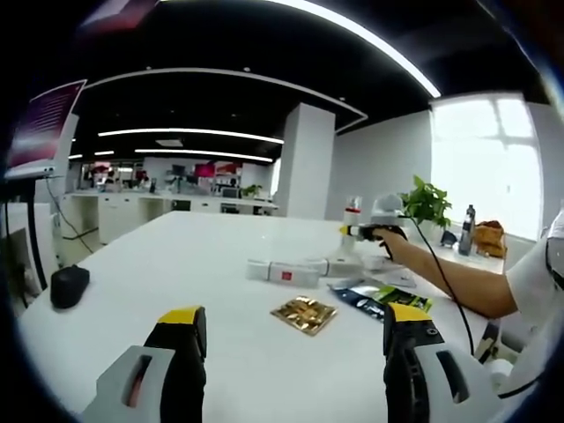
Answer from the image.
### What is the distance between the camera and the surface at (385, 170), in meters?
2.779 m

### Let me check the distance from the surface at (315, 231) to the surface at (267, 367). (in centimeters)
74.8 cm

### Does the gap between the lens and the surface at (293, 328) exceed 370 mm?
No

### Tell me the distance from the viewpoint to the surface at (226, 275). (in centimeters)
30.2 cm

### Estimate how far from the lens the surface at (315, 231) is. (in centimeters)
85.7 cm

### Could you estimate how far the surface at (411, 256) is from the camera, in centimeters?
33.0 cm

